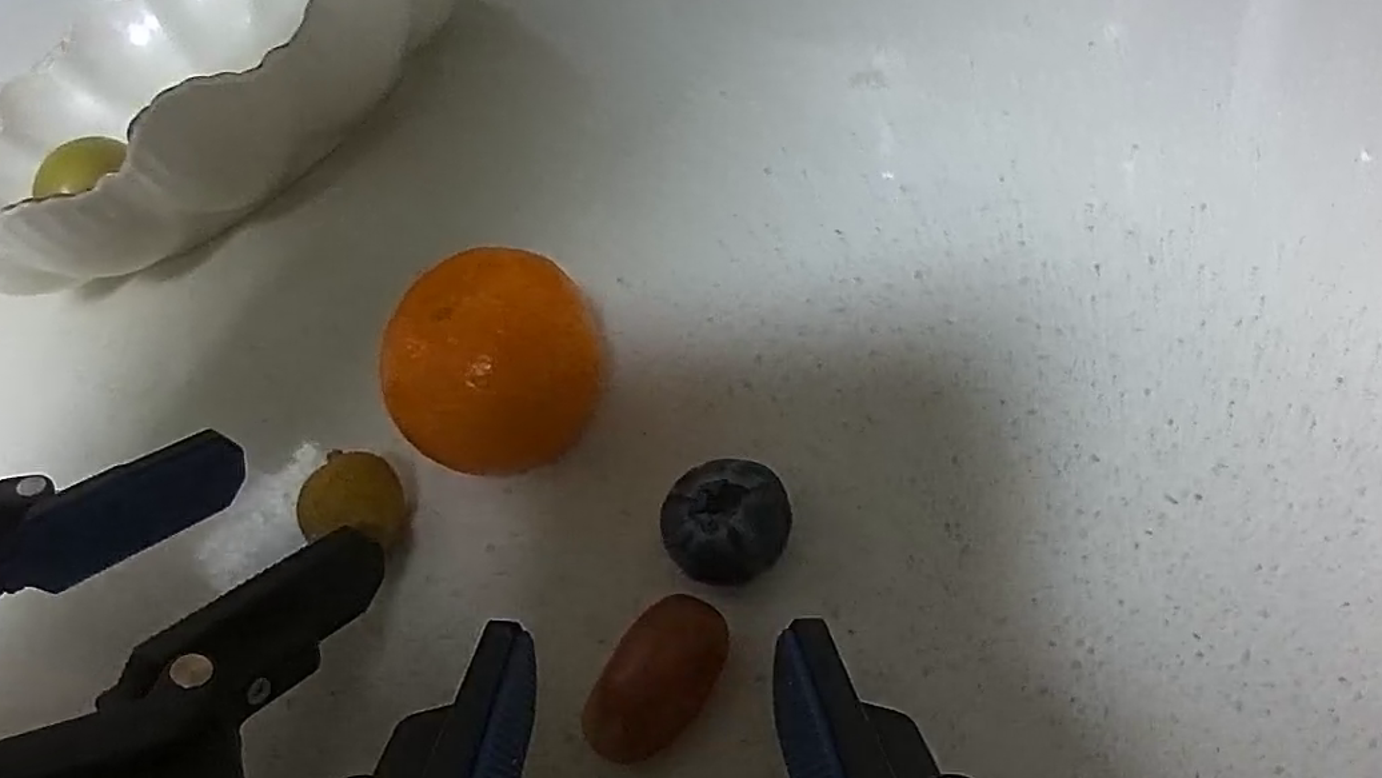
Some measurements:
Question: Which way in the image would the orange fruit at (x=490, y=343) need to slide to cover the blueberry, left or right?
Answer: right

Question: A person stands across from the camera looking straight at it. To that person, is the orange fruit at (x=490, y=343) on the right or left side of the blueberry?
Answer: right

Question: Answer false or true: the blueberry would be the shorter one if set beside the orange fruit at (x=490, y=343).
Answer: true

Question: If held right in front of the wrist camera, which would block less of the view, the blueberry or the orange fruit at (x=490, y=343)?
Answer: the blueberry

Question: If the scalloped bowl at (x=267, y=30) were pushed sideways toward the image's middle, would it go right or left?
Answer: right

